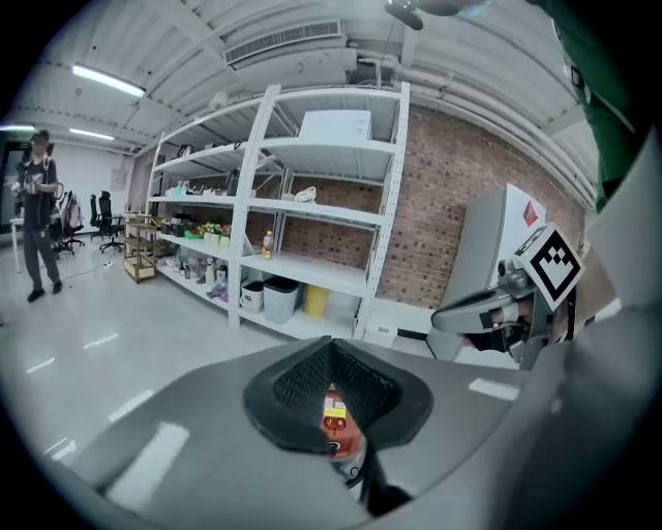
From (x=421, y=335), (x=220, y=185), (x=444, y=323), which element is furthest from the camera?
(x=220, y=185)

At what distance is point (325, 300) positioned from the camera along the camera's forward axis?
4.074 ft

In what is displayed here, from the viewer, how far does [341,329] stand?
1.156 metres

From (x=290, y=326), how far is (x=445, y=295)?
1.465 m

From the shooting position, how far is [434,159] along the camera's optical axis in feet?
4.001

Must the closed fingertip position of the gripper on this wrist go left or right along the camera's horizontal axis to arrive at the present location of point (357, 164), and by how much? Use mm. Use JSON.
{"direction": "right", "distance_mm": 199}

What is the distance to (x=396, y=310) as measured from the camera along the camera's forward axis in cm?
150.1

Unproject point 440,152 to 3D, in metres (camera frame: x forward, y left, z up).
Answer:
(1.191, -1.128, 1.112)

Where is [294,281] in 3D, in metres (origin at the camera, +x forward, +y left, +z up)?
(1.193, 0.270, -0.148)

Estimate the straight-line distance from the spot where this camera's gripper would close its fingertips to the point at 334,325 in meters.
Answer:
1.183

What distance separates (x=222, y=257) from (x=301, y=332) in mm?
819

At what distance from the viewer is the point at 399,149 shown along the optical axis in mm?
710

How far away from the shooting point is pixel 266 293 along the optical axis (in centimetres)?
100.9

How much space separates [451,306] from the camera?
7.19 inches

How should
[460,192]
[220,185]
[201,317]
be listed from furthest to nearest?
[220,185] → [460,192] → [201,317]

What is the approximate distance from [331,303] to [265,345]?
75.2cm

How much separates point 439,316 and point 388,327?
0.827 metres

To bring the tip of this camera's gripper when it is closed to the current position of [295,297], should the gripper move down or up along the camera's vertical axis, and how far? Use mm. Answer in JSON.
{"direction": "down", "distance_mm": 209}

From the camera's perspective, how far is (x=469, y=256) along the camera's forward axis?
3.502 feet

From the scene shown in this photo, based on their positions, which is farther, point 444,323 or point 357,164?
point 357,164

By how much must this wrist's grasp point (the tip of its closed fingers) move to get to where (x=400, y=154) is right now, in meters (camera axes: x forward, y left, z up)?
(0.606, -0.388, 0.645)

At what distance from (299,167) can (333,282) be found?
1.092 meters

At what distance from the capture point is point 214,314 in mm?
1216

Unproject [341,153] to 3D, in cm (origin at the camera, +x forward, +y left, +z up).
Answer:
(89.0, -8.4, 70.1)

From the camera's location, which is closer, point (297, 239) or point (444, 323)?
point (444, 323)

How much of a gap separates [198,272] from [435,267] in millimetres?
2506

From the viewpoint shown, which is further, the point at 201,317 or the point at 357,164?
the point at 201,317
